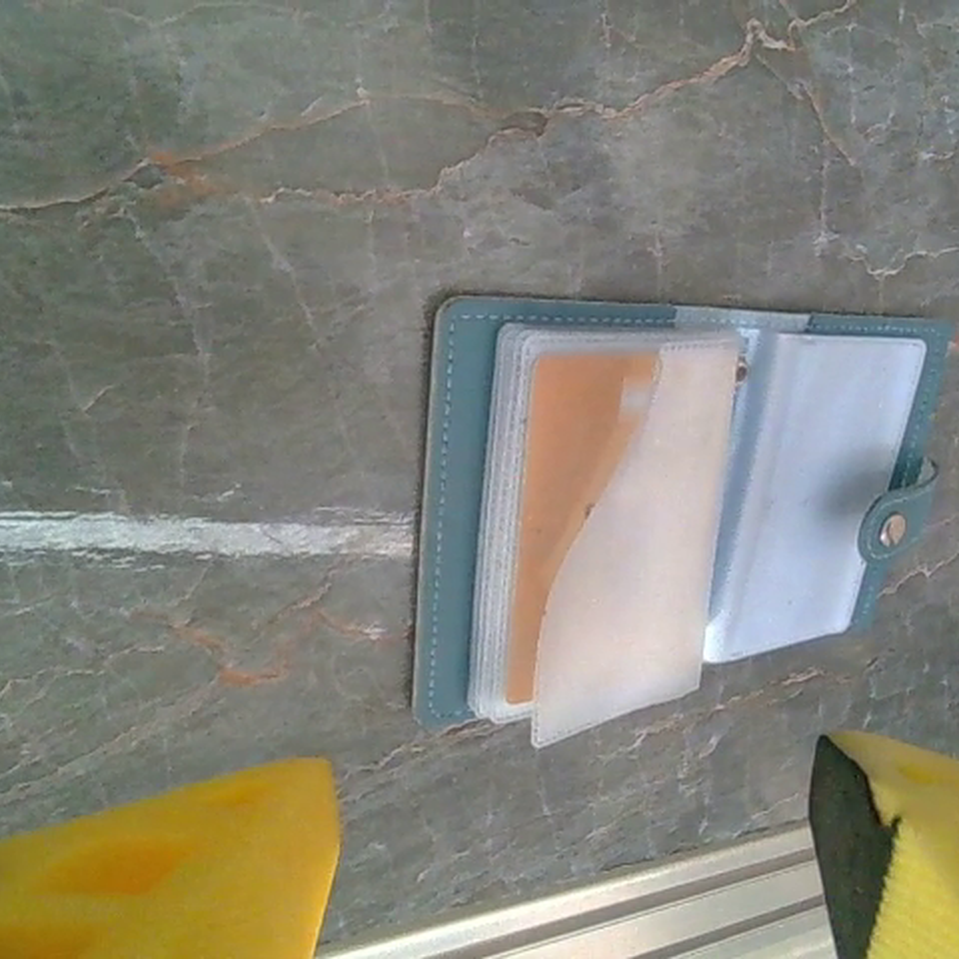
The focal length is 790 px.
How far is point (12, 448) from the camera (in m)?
0.135
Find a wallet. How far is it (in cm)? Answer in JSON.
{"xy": [672, 490], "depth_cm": 18.8}
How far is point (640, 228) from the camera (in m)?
0.177
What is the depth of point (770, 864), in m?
0.302
